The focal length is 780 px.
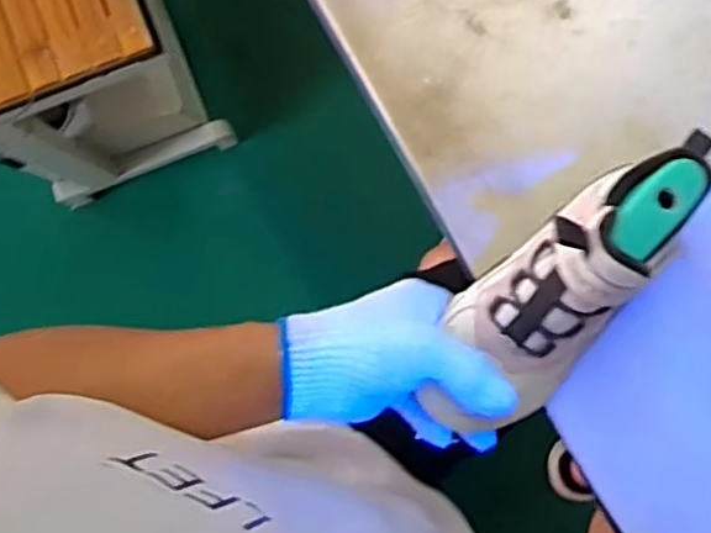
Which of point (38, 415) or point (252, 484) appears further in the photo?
point (252, 484)

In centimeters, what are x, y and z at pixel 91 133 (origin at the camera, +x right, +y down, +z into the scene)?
(-37.2, -19.1, 111.2)

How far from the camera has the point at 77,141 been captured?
1.108 m

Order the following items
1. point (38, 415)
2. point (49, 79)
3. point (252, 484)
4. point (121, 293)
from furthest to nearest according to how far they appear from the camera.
point (121, 293)
point (49, 79)
point (252, 484)
point (38, 415)

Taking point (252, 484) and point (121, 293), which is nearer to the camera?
point (252, 484)

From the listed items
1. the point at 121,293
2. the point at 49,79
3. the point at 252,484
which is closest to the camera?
the point at 252,484

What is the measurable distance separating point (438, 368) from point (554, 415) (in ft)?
0.385

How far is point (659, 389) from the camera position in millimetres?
560

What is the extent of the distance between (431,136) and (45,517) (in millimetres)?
355

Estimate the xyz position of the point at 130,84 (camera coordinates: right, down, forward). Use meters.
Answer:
(-0.316, -0.258, 1.091)

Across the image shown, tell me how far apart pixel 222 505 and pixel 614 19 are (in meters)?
0.421

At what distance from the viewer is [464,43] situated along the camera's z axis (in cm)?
55.8

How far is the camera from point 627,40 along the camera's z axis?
549 millimetres

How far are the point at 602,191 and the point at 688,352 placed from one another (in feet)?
0.538

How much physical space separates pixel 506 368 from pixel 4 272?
48.66 inches

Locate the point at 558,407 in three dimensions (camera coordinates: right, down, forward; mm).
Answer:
(141, 96, 550)

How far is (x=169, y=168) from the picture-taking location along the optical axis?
4.438 ft

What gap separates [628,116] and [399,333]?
9.37 inches

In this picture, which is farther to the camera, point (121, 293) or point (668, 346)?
point (121, 293)

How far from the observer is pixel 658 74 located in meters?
0.549

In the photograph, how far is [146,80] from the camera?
1103 mm

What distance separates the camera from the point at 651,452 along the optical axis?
1.827 feet

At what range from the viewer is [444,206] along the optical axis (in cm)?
55.3
